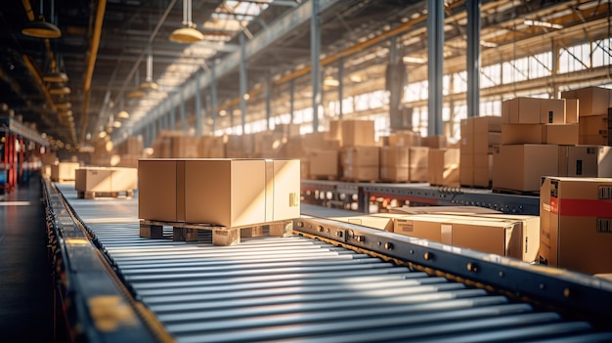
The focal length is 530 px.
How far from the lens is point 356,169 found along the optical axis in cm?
841

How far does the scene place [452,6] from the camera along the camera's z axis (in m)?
10.6

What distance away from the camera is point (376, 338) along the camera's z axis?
1525 millimetres

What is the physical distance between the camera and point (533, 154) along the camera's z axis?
507 centimetres

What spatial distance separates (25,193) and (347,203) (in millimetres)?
12260

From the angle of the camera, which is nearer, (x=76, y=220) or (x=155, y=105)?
(x=76, y=220)

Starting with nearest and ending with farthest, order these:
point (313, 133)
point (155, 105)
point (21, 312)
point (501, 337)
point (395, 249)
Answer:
point (501, 337) < point (395, 249) < point (21, 312) < point (313, 133) < point (155, 105)

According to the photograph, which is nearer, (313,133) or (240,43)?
(313,133)

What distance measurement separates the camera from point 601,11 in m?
12.6

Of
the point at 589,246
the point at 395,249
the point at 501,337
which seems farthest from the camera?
the point at 589,246

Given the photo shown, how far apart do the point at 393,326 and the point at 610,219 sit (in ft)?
7.61

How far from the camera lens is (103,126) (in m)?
44.3

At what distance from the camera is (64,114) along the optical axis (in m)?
27.7

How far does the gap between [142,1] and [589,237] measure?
13911 millimetres

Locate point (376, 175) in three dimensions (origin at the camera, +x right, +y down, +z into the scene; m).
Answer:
(1.12, 0.06, 8.41)

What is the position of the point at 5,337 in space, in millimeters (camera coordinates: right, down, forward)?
(-2022, 1118, 3594)

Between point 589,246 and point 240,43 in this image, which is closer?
point 589,246

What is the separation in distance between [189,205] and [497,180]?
3.54 meters

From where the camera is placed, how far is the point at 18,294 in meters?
4.73

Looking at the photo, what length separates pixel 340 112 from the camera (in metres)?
16.8

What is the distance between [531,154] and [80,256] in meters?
4.22

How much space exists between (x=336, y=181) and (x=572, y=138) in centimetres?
452

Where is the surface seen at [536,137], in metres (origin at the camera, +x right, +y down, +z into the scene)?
(2.25, -0.33, 5.23)
